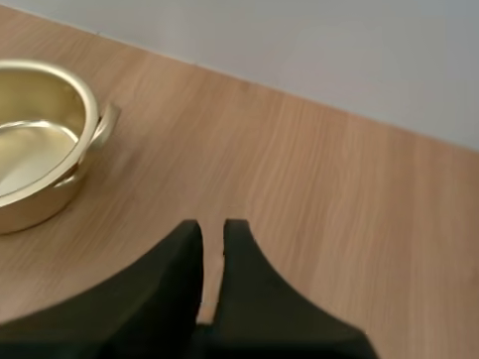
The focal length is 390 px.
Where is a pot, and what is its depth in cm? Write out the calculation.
Position in the image: (22, 130)
Endpoints: (28, 60), (28, 226)
Apparent size = 226 - 60 = 166 px
Actual size ≈ 14.7 cm
Distance = focal length · actual size / apparent size = 390 · 14.7 / 166 = 34.5 cm
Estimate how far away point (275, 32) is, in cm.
41.8
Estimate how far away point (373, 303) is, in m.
0.317
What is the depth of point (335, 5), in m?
0.375
